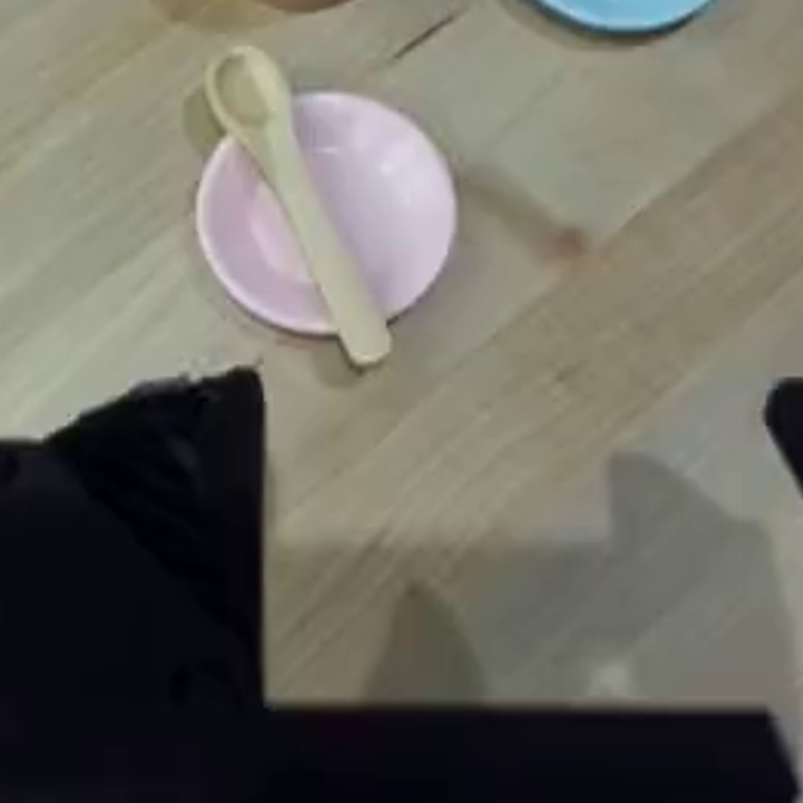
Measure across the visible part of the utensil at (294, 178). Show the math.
Physical span ~ 10.9 cm
Endpoints: (224, 50), (390, 351)
Apparent span = sqrt((390 - 224)**2 + (351 - 50)**2) = 344 px
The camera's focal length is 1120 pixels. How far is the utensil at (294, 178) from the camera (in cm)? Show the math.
Depth = focal length * physical span / apparent span = 1120 * 10.9 / 344 = 35.5 cm
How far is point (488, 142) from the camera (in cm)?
35.9
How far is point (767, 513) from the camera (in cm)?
32.1
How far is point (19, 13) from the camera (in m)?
0.376
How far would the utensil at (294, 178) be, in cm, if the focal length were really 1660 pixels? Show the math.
Depth = focal length * physical span / apparent span = 1660 * 10.9 / 344 = 52.6 cm
